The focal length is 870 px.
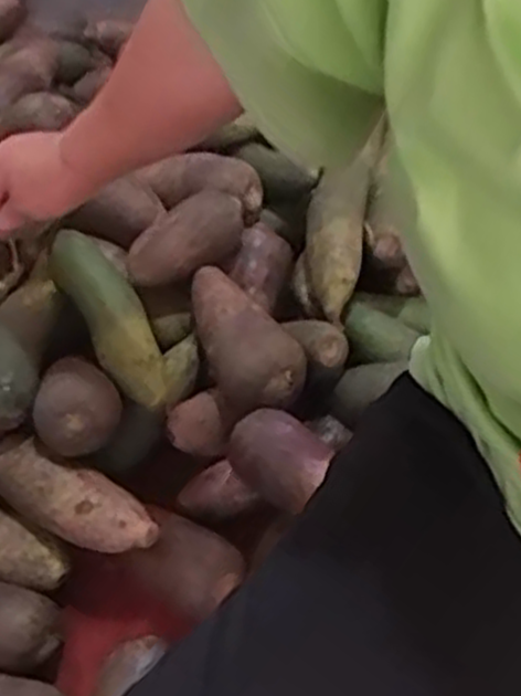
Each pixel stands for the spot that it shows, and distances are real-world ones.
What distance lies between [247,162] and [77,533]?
408mm

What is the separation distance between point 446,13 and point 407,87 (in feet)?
0.076

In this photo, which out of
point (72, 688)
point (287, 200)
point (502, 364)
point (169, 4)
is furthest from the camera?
point (287, 200)

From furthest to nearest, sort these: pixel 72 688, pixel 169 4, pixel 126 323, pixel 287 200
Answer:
pixel 287 200 > pixel 126 323 > pixel 72 688 > pixel 169 4

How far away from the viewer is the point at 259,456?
699 millimetres

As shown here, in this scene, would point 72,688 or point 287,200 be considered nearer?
point 72,688

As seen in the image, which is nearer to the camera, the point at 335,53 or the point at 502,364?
the point at 502,364

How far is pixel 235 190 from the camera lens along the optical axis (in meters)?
0.883

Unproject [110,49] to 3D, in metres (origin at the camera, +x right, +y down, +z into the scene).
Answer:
(-0.201, -0.391, 1.217)

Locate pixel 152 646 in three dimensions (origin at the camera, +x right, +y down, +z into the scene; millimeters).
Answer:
(-83, 232, 648)

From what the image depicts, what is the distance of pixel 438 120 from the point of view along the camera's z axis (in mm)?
276

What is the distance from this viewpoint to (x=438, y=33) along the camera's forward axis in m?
0.276

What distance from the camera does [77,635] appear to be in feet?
2.325

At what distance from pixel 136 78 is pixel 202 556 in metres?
0.352

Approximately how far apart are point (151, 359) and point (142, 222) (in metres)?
0.174

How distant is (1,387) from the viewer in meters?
0.722

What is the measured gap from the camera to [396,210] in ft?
2.854

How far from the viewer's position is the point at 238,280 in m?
0.861

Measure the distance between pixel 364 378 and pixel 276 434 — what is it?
0.124 meters

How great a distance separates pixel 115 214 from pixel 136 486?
0.895 feet

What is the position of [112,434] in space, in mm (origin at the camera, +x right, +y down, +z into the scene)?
(-132, 77, 762)

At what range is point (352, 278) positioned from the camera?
2.746ft

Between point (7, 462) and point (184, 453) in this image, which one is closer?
point (7, 462)
